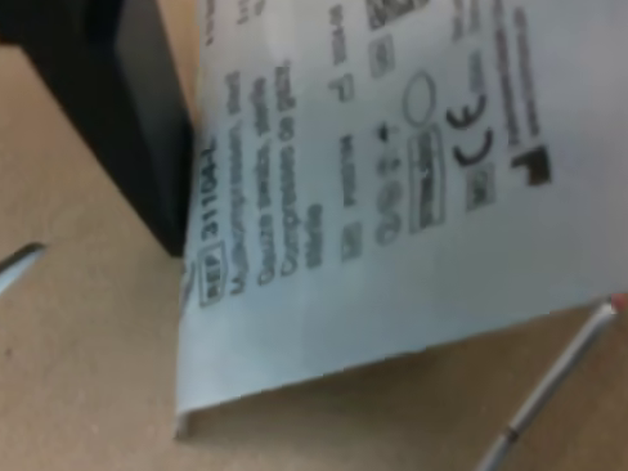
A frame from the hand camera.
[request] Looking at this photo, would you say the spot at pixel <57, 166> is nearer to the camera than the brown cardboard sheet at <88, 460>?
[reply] No.
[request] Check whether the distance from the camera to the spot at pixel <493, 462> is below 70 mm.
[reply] No.
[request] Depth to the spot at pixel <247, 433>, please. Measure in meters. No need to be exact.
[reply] 0.12
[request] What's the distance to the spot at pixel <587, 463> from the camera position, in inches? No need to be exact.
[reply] 4
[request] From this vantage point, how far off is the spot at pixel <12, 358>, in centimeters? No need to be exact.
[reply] 13
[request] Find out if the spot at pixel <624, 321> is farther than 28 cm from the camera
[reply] No.
